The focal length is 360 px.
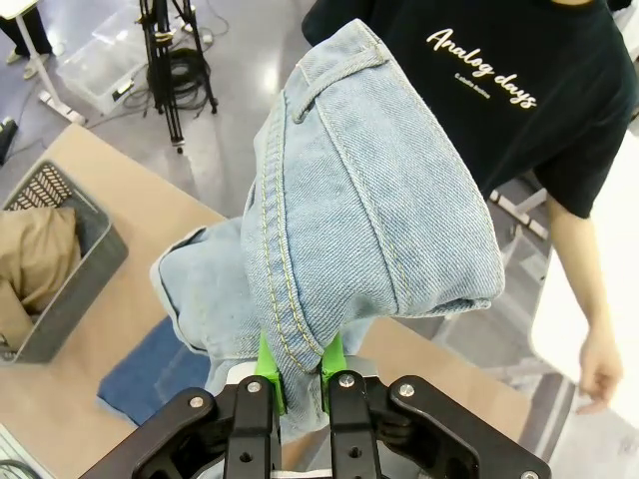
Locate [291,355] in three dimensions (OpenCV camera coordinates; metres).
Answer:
(-0.009, 0.034, 0.114)

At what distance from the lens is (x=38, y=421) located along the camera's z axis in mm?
461

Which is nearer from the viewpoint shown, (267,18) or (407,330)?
(407,330)

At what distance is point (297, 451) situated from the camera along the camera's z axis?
0.534 metres

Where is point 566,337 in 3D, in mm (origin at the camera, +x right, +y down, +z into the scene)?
(575, 206, 692)

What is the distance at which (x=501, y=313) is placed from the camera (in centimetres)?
158.8

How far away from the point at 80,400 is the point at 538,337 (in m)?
0.914

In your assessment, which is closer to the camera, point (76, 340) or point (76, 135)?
point (76, 340)

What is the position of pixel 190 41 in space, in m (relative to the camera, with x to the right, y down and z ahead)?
(-0.820, -1.319, 1.947)

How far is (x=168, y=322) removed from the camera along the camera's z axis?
0.543 metres

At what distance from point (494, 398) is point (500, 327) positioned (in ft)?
3.586

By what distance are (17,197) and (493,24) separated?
29.34 inches

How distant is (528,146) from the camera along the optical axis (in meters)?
0.378

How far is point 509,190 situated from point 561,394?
3.885 feet

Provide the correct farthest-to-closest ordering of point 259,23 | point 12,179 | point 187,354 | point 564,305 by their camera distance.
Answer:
point 259,23 > point 12,179 > point 564,305 > point 187,354

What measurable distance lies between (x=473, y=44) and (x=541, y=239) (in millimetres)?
1856

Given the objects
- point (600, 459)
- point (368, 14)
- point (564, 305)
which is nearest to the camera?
point (368, 14)

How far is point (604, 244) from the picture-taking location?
813mm

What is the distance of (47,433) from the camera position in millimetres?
457

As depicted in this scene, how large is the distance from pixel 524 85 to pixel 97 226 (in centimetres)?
71.1

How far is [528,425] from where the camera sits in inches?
56.86

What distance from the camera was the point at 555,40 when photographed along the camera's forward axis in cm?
26.1

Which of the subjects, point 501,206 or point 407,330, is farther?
point 501,206
